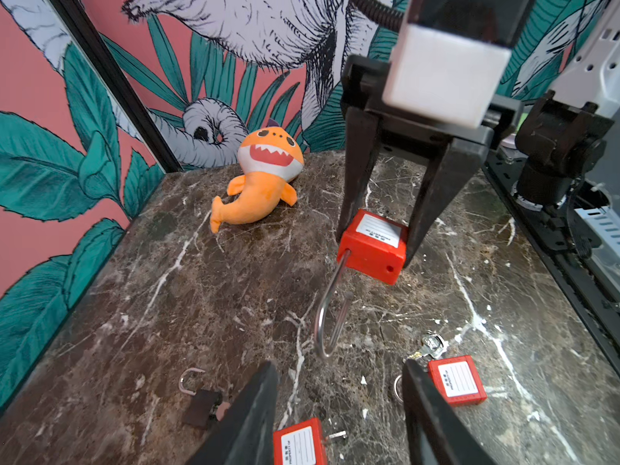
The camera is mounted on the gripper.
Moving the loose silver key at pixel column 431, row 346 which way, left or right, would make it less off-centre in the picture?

left

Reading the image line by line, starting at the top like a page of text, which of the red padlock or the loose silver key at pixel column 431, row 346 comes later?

the loose silver key

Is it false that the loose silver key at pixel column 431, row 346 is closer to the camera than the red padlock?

yes

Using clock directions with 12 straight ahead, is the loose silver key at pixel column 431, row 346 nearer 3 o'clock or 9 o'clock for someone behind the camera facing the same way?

3 o'clock

